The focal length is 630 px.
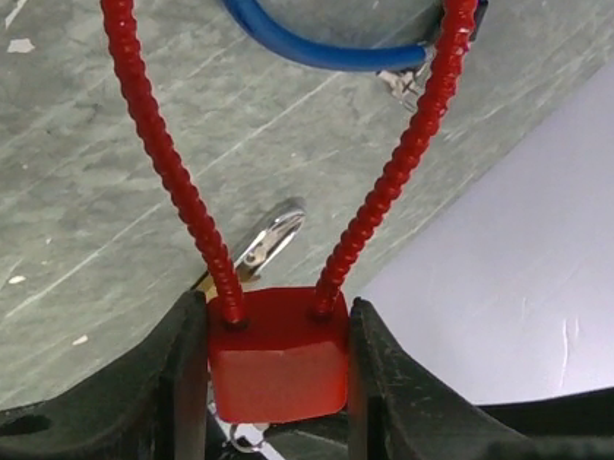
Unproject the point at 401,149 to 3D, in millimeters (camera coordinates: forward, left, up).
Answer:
(122, -18, 15)

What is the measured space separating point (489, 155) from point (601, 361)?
0.889 ft

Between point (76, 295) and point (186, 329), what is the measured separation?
0.893 ft

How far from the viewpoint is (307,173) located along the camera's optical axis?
428 mm

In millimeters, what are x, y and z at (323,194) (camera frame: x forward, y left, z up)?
(475, -13, 26)

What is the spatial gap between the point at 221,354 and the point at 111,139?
0.551 feet

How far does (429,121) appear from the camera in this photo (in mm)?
118

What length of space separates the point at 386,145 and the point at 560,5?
0.167 meters

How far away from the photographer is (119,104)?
0.263 metres

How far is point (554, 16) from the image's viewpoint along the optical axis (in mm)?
485

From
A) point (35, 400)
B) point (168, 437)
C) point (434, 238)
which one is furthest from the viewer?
point (434, 238)

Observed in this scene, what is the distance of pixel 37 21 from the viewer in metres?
0.209

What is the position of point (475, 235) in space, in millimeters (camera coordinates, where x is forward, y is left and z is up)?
(782, -210, -7)

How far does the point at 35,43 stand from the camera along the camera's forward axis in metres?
0.215

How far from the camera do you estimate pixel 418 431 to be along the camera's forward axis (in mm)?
74

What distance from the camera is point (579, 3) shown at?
49.5 cm

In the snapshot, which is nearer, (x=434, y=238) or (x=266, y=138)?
(x=266, y=138)

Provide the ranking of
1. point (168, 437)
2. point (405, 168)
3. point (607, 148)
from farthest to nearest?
point (607, 148) → point (405, 168) → point (168, 437)

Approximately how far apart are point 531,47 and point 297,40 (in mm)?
292

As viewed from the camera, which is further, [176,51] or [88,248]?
[88,248]

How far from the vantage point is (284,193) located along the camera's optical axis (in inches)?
16.98

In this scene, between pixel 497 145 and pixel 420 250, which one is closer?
pixel 497 145

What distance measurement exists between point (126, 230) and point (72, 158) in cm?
7.7
